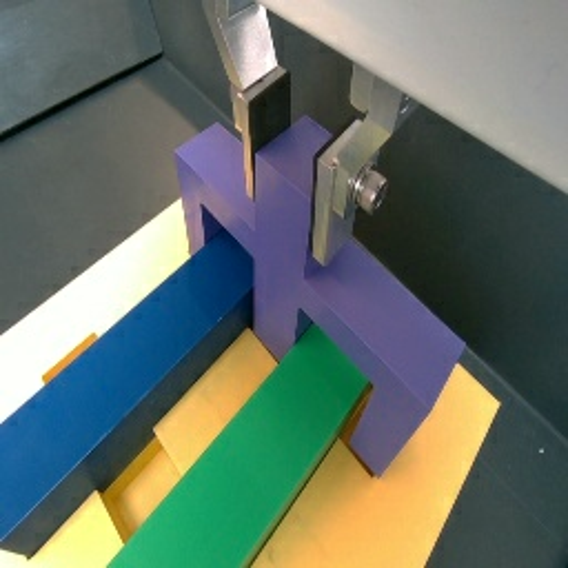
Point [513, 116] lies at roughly 6.1 cm from the camera.
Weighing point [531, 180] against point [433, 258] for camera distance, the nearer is point [531, 180].
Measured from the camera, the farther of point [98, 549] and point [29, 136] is point [29, 136].
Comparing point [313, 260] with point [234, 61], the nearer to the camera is point [234, 61].
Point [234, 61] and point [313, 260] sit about 6.7 cm from each other.
